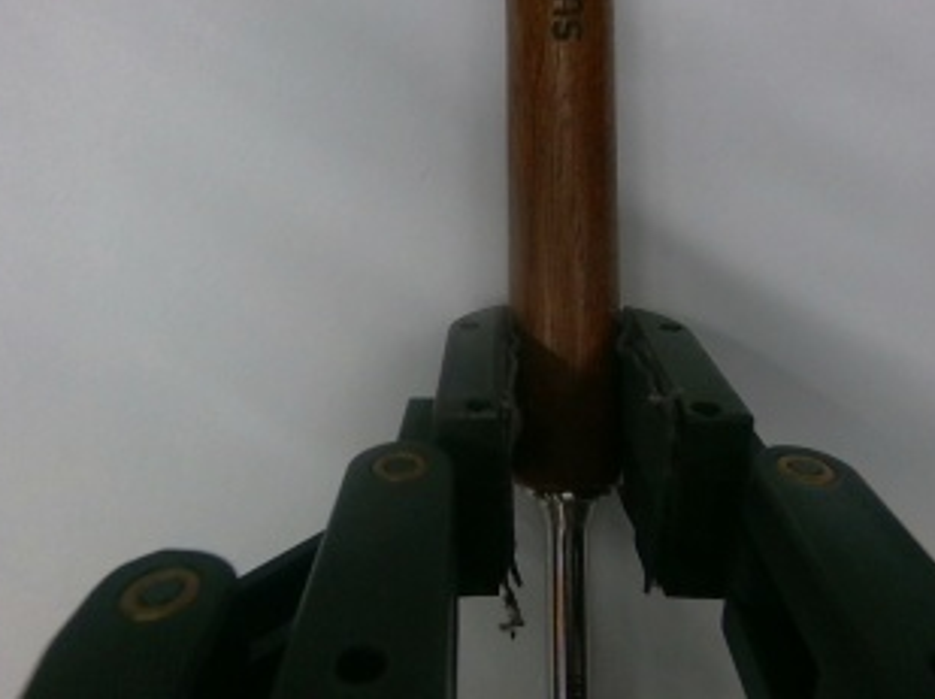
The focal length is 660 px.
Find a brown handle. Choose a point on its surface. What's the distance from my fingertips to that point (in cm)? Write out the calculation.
Where the fingertips would meet: pixel (550, 373), depth ~ 11.2 cm
Brown handle: pixel (564, 282), depth ~ 8.9 cm
Forward = object depth - fingertip depth = 8.9 - 11.2 = -2.3 cm
Right of the fingertips ~ 0.0 cm
Down from the fingertips ~ -1.4 cm
Total distance = sqrt(forward**2 + right**2 + down**2) = sqrt((-2.3)**2 + 0.0**2 + (-1.4)**2) = 2.7 cm
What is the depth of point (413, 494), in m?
0.07
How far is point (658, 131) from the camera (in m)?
0.12
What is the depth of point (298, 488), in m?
0.11
